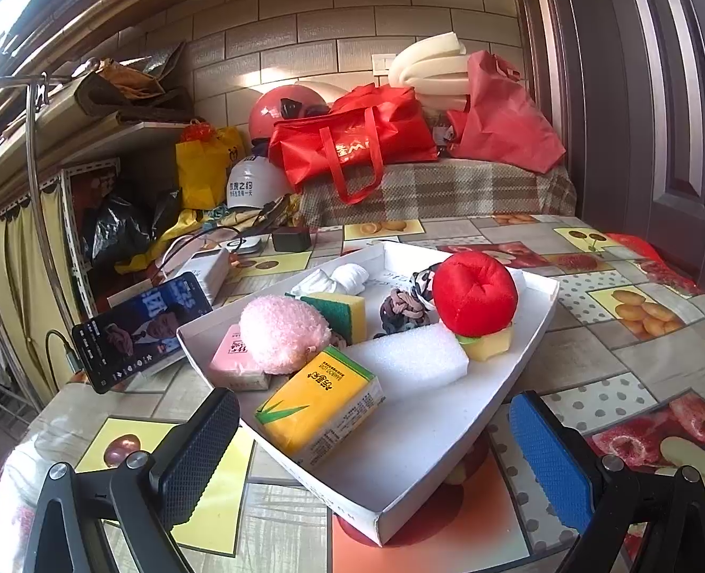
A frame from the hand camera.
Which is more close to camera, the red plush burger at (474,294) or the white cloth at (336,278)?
It looks like the red plush burger is nearer.
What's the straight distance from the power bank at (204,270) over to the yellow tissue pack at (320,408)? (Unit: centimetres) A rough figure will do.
That's roughly 34 centimeters.
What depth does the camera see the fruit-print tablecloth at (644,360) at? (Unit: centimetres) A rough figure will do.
I'd estimate 21 centimeters.
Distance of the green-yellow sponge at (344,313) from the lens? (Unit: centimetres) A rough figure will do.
Looks like 27 centimeters.
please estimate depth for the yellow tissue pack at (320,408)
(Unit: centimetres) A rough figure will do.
Looks like 18 centimeters.
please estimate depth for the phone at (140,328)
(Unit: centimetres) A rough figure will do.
The phone at (140,328) sits about 28 centimeters away.
